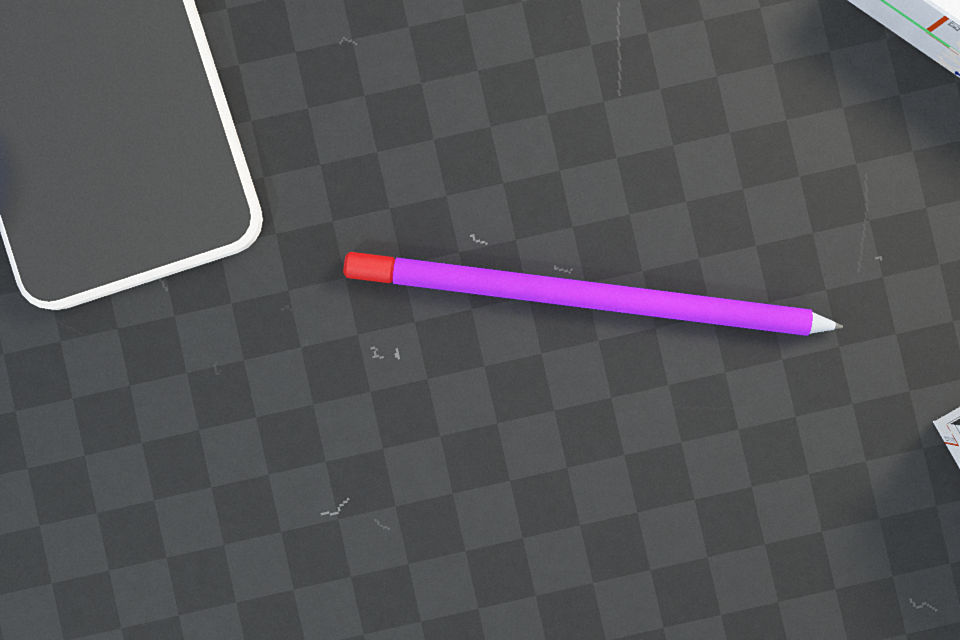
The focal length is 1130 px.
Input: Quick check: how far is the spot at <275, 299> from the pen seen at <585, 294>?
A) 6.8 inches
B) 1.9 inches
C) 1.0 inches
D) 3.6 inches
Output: D
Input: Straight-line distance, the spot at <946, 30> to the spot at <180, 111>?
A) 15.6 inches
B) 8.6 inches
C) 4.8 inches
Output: B
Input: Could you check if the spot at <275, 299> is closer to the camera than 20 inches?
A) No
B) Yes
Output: B
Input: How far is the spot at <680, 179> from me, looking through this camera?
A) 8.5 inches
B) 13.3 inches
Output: B
